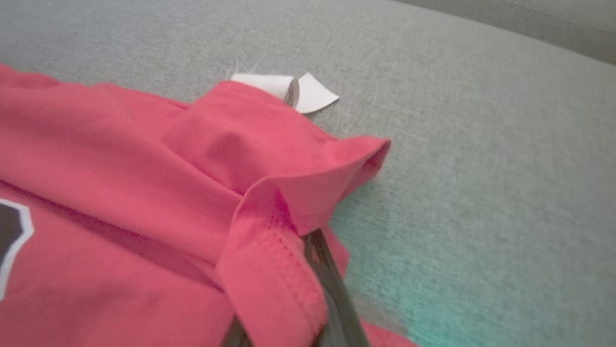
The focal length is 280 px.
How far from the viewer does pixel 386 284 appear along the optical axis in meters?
0.10

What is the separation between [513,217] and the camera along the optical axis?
0.398 ft

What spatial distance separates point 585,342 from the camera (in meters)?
0.09

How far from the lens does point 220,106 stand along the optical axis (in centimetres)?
11.8

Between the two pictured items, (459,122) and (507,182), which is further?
(459,122)

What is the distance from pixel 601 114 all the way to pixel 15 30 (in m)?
0.39

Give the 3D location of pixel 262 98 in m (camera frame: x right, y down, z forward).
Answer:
(-0.019, -0.032, 0.122)

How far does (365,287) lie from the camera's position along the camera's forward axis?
99 millimetres

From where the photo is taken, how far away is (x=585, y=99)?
185 millimetres

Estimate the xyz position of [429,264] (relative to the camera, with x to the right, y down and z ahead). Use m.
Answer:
(0.047, 0.035, 0.106)

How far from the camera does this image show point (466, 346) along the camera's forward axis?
9.0cm

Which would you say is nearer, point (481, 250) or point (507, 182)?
point (481, 250)

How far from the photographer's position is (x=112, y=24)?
0.628 ft

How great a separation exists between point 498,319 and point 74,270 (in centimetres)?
14.7

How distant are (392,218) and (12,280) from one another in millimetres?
136

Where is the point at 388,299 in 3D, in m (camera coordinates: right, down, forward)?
(0.029, 0.045, 0.097)

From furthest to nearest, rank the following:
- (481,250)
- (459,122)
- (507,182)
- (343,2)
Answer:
(343,2)
(459,122)
(507,182)
(481,250)

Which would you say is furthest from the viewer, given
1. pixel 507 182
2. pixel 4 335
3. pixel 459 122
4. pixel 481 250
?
pixel 459 122

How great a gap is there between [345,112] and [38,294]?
14.5 cm

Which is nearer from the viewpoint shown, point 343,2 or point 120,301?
point 120,301

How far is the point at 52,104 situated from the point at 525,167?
211 mm

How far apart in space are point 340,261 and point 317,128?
0.06 metres

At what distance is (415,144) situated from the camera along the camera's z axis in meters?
0.14
